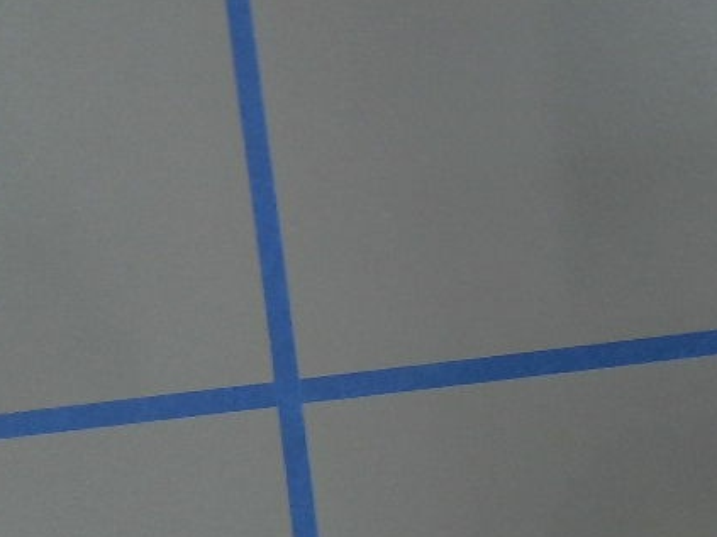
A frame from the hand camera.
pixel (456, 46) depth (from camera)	33.0 cm
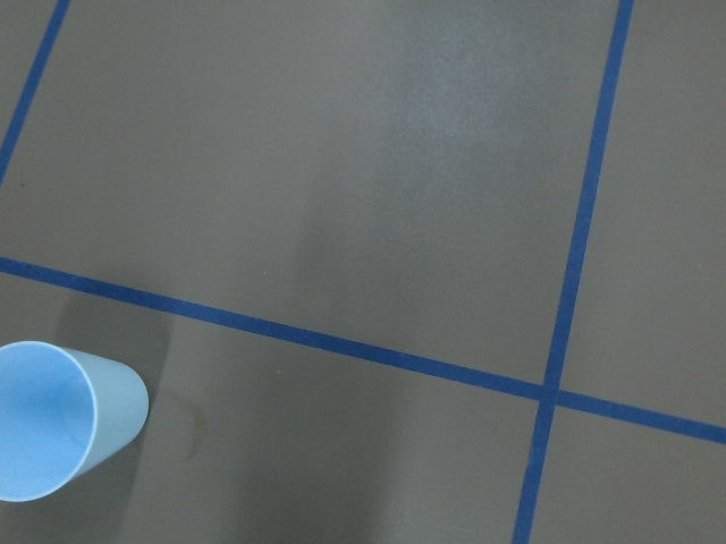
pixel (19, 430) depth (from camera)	30.0 cm
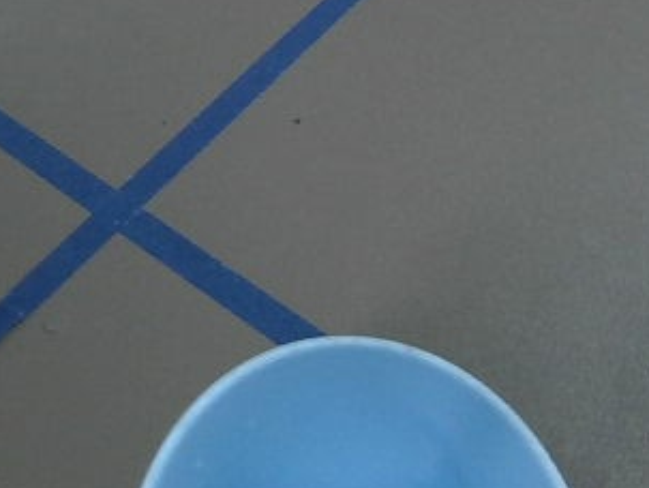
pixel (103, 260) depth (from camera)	27.0 cm
